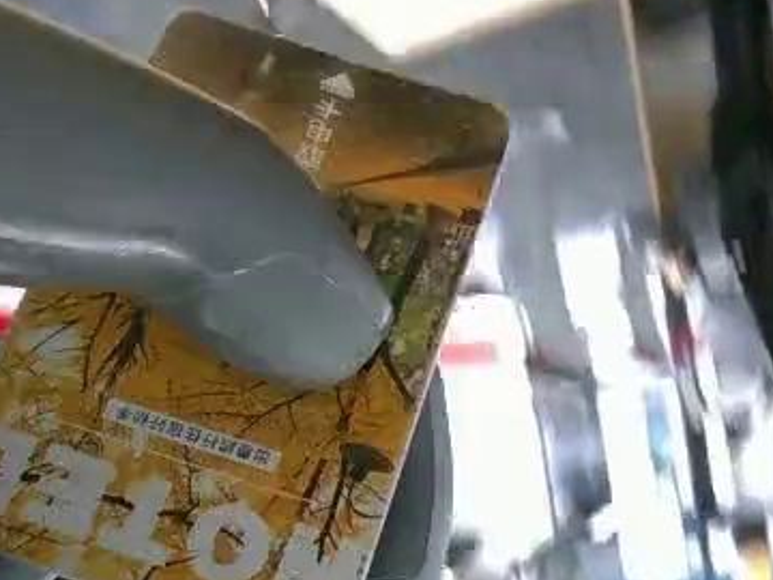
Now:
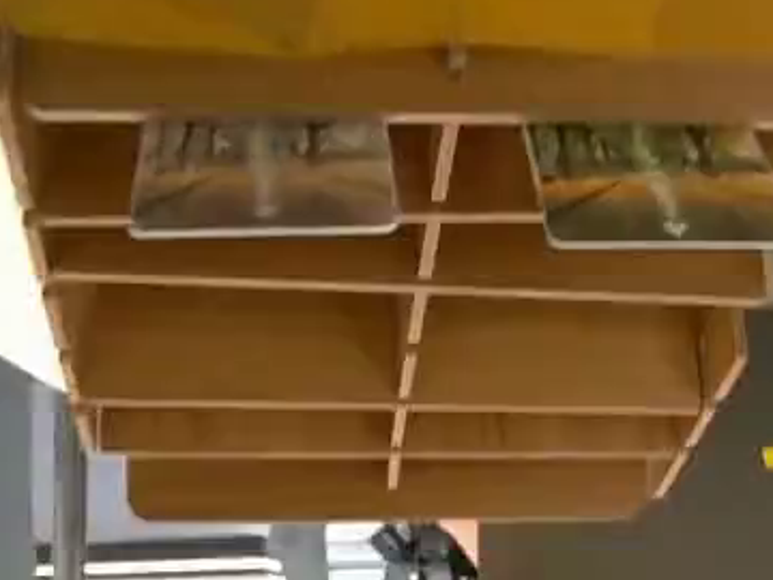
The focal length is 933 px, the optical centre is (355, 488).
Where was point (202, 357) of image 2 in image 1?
out of view
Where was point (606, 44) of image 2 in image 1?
out of view
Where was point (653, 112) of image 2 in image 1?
out of view
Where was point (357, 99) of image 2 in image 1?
out of view
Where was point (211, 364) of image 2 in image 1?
out of view
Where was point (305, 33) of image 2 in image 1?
out of view
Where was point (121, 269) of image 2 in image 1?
out of view
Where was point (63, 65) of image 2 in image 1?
out of view
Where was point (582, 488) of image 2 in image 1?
out of view
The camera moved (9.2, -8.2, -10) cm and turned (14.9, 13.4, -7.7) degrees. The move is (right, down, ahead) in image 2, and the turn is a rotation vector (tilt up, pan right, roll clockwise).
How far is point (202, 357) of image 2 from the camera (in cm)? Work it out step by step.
Same point in image 1: out of view, so can't triangulate
Estimated depth ≈ 30.4 cm
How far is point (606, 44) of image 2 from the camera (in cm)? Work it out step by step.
Same point in image 1: out of view, so can't triangulate
Estimated depth ≈ 21.8 cm
